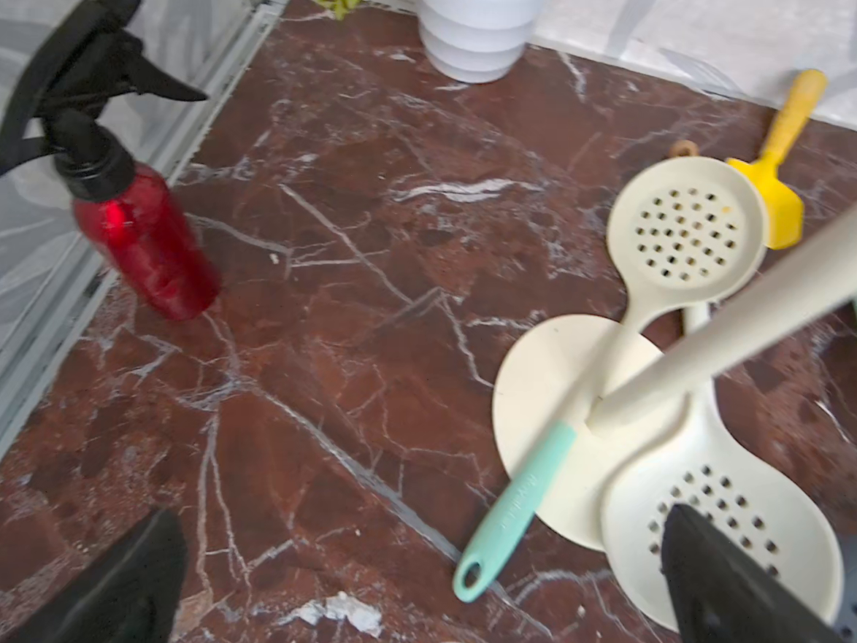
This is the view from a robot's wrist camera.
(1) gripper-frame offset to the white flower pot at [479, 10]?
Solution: 42 millimetres to the right; 75 millimetres up; 357 millimetres forward
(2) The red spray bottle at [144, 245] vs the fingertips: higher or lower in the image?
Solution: higher
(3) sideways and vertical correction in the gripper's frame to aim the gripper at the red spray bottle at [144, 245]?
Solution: 151 millimetres to the left; 27 millimetres down
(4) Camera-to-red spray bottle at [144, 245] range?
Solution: about 266 millimetres
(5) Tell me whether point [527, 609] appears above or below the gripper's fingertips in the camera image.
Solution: below
